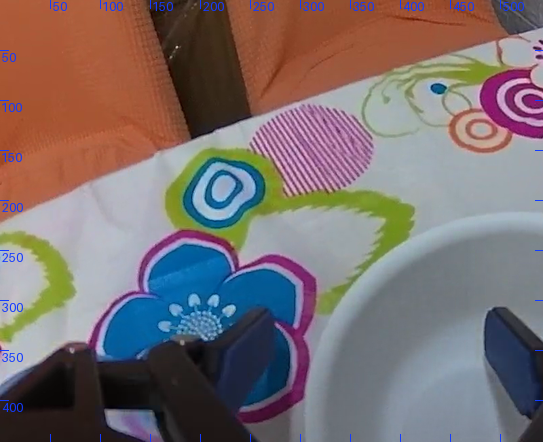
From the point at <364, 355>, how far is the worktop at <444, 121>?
approximately 13.9 cm
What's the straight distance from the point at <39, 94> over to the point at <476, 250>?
approximately 58.5 cm
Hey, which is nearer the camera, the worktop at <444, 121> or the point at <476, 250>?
the point at <476, 250>
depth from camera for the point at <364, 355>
approximately 13.4 cm
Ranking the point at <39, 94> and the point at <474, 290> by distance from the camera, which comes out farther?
the point at <39, 94>
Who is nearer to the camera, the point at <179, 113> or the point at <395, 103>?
the point at <395, 103>
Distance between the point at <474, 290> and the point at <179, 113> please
approximately 52.0 cm
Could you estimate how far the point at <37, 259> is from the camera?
approximately 21.9 cm
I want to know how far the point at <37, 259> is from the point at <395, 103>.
approximately 18.9 cm
